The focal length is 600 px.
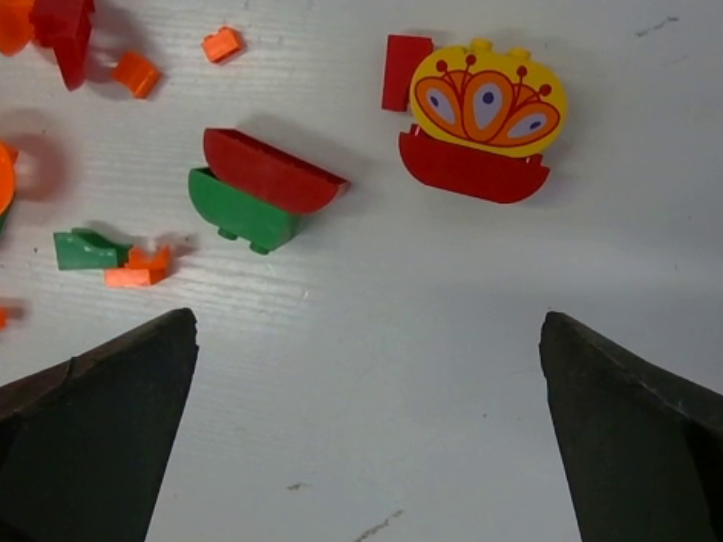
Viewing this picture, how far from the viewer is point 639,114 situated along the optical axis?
0.258 metres

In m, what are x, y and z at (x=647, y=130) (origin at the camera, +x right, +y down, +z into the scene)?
(0.127, -0.062, 0.259)

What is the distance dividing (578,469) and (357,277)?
0.185 metres

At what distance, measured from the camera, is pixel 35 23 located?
257mm

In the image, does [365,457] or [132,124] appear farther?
[365,457]

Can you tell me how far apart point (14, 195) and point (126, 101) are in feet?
0.262

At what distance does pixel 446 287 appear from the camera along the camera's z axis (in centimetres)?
28.9

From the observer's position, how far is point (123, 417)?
4.45 inches

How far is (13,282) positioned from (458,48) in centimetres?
25.9

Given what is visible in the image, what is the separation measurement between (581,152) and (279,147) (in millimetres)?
140

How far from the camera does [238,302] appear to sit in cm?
30.8

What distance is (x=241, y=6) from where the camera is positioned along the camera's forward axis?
0.902ft

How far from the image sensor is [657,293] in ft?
0.900

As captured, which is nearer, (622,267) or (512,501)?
(622,267)

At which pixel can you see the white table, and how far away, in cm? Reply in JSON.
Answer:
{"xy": [682, 268], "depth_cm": 27.0}

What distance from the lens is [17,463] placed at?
0.082 m

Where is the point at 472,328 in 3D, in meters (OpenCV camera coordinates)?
(0.054, 0.028, 0.292)

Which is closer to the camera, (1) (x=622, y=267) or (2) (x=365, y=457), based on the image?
(1) (x=622, y=267)
